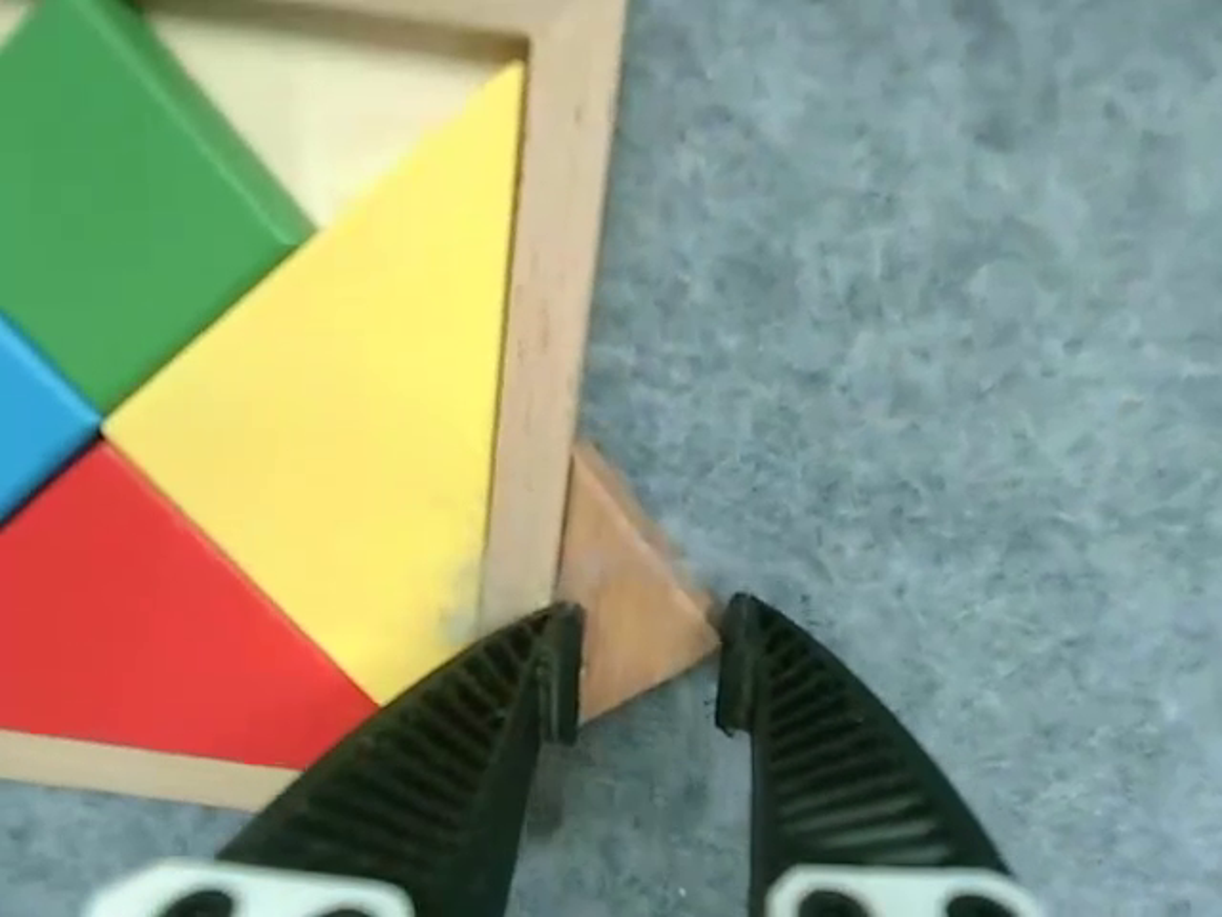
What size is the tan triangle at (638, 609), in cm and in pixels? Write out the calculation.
Physical size ≈ 3.3 cm
Edge pixels: (611, 469), (653, 686)
Apparent size = sqrt((653 - 611)^2 + (686 - 469)^2) = 221 px
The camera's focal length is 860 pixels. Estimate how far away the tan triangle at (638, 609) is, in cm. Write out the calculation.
Distance from the camera = focal length * physical size / apparent size = 860 * 3.3 / 221 = 12.8 cm
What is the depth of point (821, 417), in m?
0.114
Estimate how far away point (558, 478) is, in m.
0.110
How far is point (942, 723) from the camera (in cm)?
13.0
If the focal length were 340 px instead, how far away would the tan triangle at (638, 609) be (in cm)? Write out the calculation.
Distance from the camera = focal length * physical size / apparent size = 340 * 3.3 / 221 = 5.1 cm
